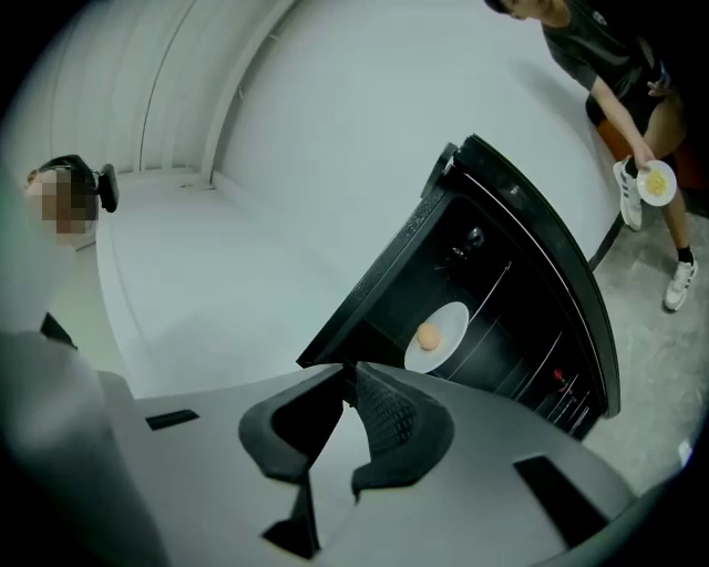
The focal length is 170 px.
Of point 279,134 and the white plate at 438,337, which has the smaller depth?
I'd say the white plate at 438,337.

What depth does the camera see point 339,250 at, in centimeters?
Somewhere near 100 centimetres.

Give the 3D distance separating the white plate at 438,337 and point 249,340. Measure in centimeters.
Roughly 66 centimetres in a straight line.

distance camera point 433,285
Measure in centimeters.
The depth is 46 centimetres.

camera to point 414,291 longer than camera to point 265,313? Answer yes or no.
no

For this image, determine the depth of point 301,244. Measure in centimeters.
Its depth is about 108 centimetres.

What's the depth to point 249,340, in centimeters?
Close to 58 centimetres.

